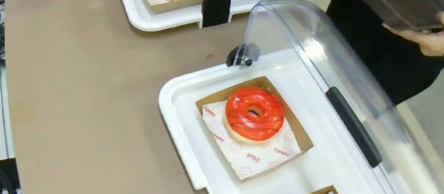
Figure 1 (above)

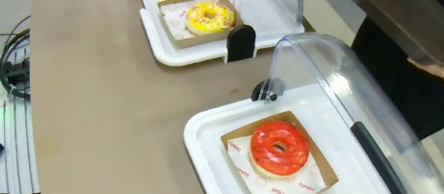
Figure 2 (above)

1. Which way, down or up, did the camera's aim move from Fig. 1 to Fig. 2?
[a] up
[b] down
[a]
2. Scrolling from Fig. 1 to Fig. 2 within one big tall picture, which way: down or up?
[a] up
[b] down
[a]
